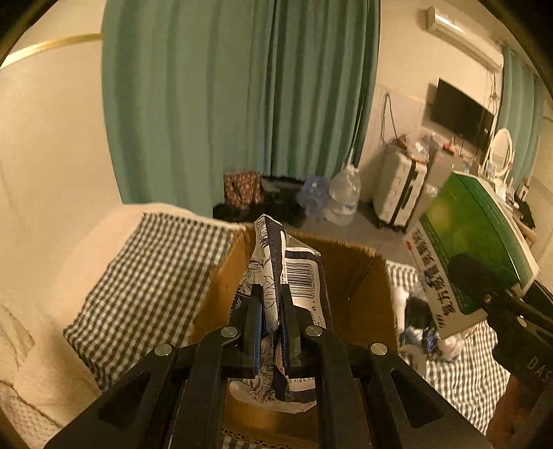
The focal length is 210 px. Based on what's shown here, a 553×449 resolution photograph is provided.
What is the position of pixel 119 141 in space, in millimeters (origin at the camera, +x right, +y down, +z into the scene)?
(-517, -333, 553)

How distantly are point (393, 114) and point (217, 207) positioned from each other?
64.42 inches

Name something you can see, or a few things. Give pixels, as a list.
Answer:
- crumpled packet [287, 273]

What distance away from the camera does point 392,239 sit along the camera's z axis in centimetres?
150.8

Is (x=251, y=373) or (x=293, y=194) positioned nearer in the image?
(x=251, y=373)

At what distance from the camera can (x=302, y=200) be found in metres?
1.582

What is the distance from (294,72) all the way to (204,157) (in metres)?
1.222

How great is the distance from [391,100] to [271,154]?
1238 mm

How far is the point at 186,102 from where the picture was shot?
725 millimetres

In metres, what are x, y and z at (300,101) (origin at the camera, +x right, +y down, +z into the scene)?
(0.288, -1.180, 1.571)

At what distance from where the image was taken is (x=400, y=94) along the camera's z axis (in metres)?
1.211

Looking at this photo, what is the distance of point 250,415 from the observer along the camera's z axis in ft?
0.723

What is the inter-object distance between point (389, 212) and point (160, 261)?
5.345 ft

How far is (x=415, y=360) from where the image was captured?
27.8 cm

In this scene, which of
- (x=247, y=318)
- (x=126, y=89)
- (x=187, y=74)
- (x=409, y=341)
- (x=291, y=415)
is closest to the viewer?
(x=247, y=318)

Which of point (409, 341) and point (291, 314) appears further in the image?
point (409, 341)

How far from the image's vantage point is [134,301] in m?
0.344

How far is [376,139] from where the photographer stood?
5.053 feet
